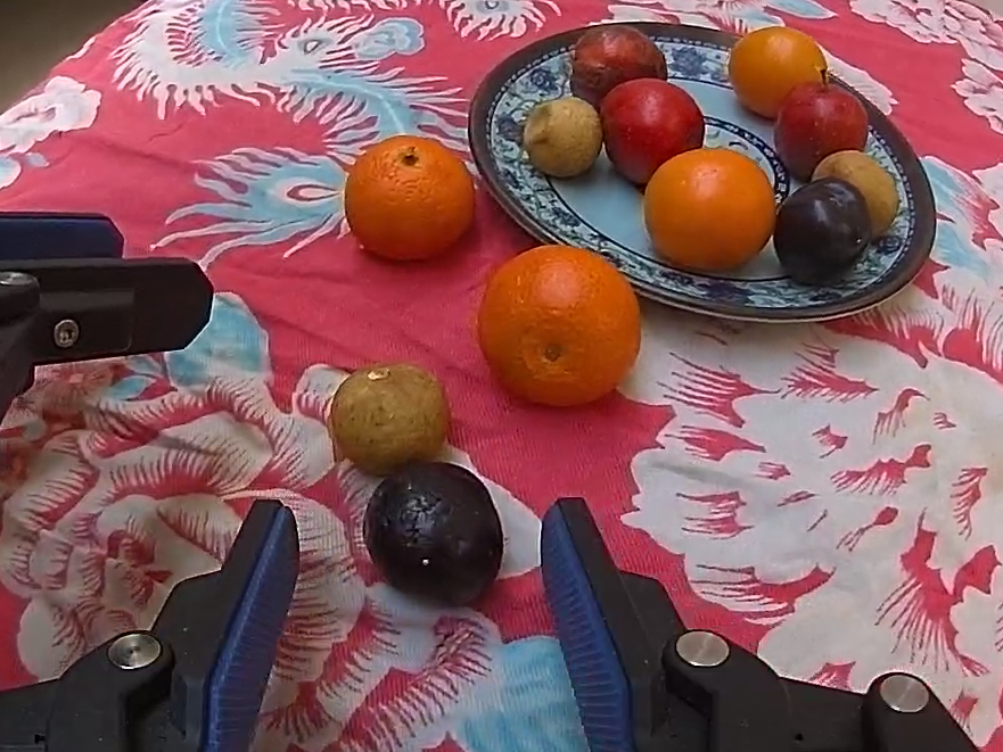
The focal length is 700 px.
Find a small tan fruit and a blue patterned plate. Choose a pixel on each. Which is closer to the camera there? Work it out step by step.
Small tan fruit: at (386, 416), depth ~ 13.7 cm
Blue patterned plate: at (594, 211), depth ~ 19.2 cm
Compare the depths: 13.7 < 19.2
Closer: small tan fruit
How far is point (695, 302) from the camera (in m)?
0.15
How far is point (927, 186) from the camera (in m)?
0.17
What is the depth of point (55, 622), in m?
0.13
